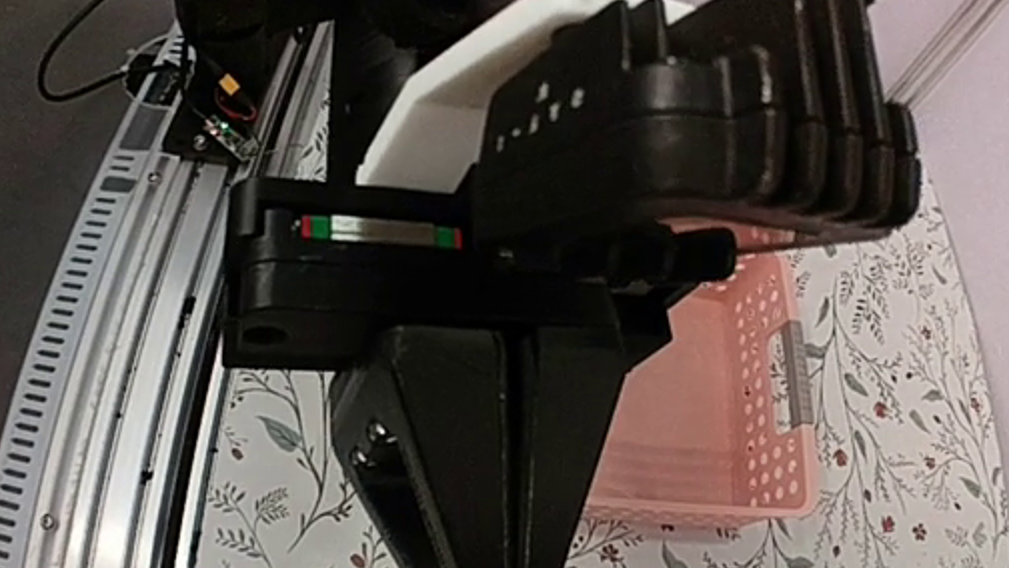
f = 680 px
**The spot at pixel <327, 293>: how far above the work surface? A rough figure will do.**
About 336 millimetres

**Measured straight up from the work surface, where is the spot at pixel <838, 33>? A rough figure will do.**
About 408 millimetres

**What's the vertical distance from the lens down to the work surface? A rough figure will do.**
About 436 millimetres

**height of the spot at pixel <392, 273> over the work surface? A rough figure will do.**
About 335 millimetres

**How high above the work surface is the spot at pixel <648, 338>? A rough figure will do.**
About 306 millimetres

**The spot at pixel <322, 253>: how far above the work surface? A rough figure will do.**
About 338 millimetres

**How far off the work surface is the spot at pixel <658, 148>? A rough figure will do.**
About 397 millimetres

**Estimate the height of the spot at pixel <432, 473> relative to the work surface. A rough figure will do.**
About 326 millimetres

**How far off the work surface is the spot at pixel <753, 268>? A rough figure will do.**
About 52 millimetres

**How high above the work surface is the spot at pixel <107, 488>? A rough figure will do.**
About 0 millimetres

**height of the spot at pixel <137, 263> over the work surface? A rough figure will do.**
About 0 millimetres

